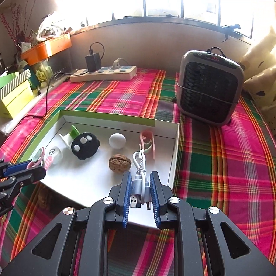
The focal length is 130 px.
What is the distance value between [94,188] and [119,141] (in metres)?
0.08

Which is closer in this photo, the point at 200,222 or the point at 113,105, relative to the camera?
the point at 200,222

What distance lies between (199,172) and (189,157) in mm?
28

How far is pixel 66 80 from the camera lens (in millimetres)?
463

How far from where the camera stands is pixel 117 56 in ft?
1.57

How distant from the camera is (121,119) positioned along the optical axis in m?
0.21

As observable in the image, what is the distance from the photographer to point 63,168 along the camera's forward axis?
18.3cm

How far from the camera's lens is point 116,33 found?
1.323 feet

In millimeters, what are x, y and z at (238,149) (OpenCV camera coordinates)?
(186, 19, 189)

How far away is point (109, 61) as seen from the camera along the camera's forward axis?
0.50 metres

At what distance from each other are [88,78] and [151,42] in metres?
0.27

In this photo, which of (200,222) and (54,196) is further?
(54,196)

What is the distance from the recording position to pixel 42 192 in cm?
13.3

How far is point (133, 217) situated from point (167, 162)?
0.298ft

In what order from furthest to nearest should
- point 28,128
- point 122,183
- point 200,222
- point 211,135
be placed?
point 28,128
point 211,135
point 122,183
point 200,222

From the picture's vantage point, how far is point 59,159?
188 millimetres

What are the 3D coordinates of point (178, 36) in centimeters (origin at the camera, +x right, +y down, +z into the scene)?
(14.4, -36.5, 34.8)
